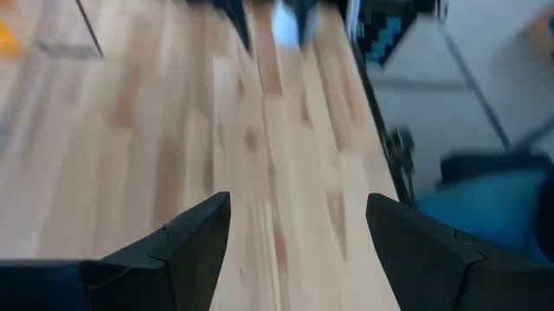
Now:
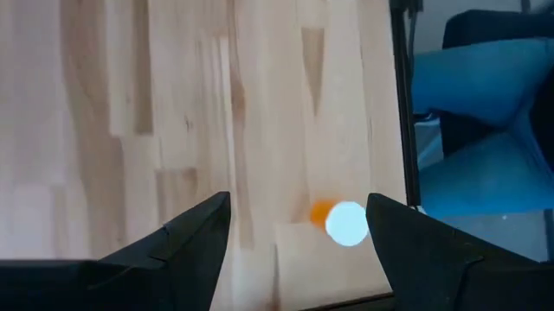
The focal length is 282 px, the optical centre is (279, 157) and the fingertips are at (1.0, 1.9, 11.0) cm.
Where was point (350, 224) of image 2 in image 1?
out of view
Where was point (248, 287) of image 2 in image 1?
out of view
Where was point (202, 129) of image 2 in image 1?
[253, 279]
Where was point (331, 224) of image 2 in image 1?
out of view
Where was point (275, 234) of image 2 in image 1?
out of view
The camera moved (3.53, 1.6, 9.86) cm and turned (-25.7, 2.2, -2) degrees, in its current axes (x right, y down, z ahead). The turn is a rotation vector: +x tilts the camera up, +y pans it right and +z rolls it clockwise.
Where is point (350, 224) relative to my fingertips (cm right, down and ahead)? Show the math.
In image 1: out of view, so can't triangulate
Depth ~ 30.4 cm
Right of the camera = (x - centre x) * depth / focal length = (350 - 279) * 30.4 / 282 = 7.7 cm
Down from the camera = (y - centre y) * depth / focal length = (224 - 157) * 30.4 / 282 = 7.2 cm
Offset = (right, down, depth) - fingertips = (7.7, 7.2, 30.4) - (1.0, 1.9, 11.0) = (6.7, 5.3, 19.4) cm
Is that point where the fingertips would close? no
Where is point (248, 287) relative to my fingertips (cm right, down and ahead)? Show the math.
In image 1: out of view, so can't triangulate
Depth ~ 33.7 cm
Right of the camera ~ -3.7 cm
Down from the camera ~ 15.7 cm
Offset = (right, down, depth) - fingertips = (-3.7, 15.7, 33.7) - (1.0, 1.9, 11.0) = (-4.7, 13.8, 22.7) cm
Is that point where the fingertips would close? no
